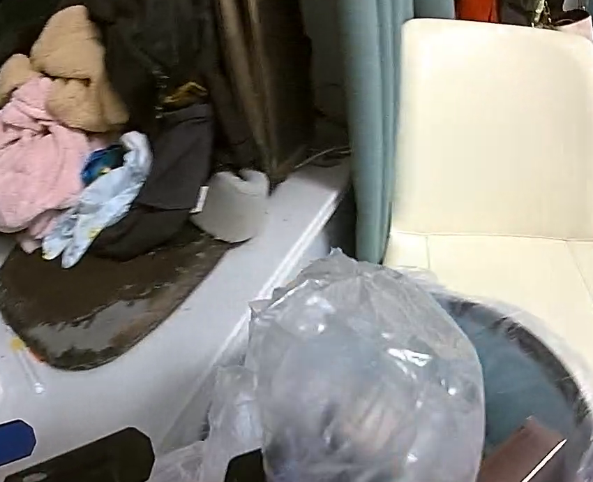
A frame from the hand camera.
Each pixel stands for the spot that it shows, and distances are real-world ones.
Input: Give an estimate of the distance between point 448,470 and point 504,43.
Output: 68.7 cm
Input: Point 504,43 or point 119,54: which one is nearer the camera?
Output: point 119,54
Input: What is the true 3D distance from point 83,30 to point 571,476?
Output: 75.5 cm
Input: Seen from the camera, which is farther off, point 194,158 or point 448,470?
Output: point 194,158
Input: Give me the depth of point 208,170.
Output: 49.9 cm
Input: Is the camera more than 10 cm away from point 571,476?
Output: yes
Input: Can you tell if point 83,30 is more than 36 cm away from the camera?
Output: yes
